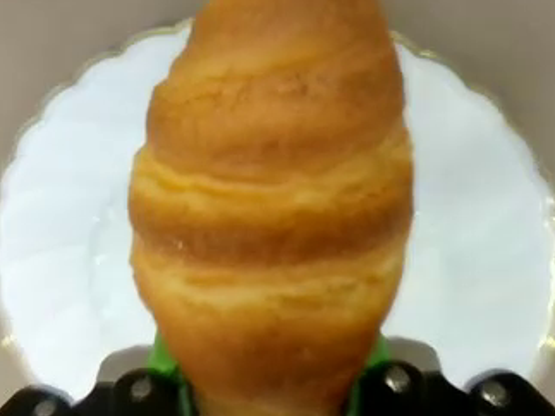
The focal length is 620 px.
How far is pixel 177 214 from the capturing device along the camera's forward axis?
0.100 meters

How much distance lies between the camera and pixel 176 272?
0.103 meters

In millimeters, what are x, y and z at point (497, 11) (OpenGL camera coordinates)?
(71, 61, -184)

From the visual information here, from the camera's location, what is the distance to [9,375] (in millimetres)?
274

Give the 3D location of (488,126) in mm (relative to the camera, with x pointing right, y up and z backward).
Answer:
(68, 25, -190)

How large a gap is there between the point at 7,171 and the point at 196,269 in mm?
154

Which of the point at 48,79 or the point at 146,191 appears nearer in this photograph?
the point at 146,191

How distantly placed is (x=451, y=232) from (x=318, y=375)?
122 millimetres

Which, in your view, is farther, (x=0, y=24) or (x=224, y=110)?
(x=0, y=24)

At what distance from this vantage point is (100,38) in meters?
0.198

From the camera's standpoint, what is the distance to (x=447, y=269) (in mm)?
223

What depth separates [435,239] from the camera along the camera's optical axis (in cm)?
21.8

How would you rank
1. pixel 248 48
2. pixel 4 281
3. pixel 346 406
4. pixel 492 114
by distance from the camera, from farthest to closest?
1. pixel 4 281
2. pixel 492 114
3. pixel 346 406
4. pixel 248 48

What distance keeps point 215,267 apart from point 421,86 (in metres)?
0.112

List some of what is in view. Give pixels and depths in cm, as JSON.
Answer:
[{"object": "bread", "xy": [274, 214], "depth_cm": 9.7}, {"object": "white plate", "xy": [469, 232], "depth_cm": 21.4}]

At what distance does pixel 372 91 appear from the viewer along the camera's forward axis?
0.098 meters

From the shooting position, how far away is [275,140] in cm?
9.5

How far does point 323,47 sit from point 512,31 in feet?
0.396
